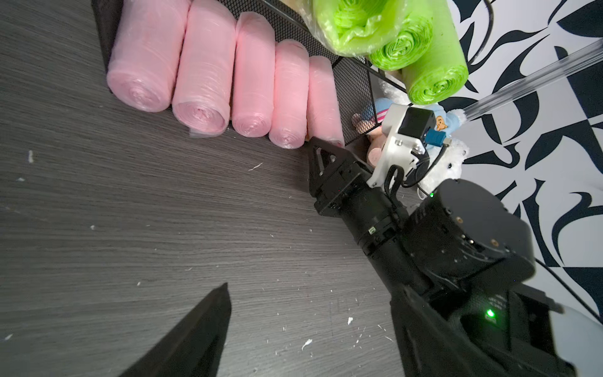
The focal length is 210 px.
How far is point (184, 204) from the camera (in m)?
0.218
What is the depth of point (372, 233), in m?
0.210
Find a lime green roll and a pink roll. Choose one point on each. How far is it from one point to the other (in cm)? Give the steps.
Lime green roll: pixel (359, 25), depth ≈ 16.2 cm
Pink roll: pixel (145, 55), depth ≈ 17.8 cm
Offset across the image ≈ 17.7 cm
Depth offset = 17.8 − 16.2 = 1.6 cm
Straight-line distance = √(offset across the image² + depth offset²) = √(17.7² + 1.6²) = 17.8 cm
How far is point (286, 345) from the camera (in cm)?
23.8
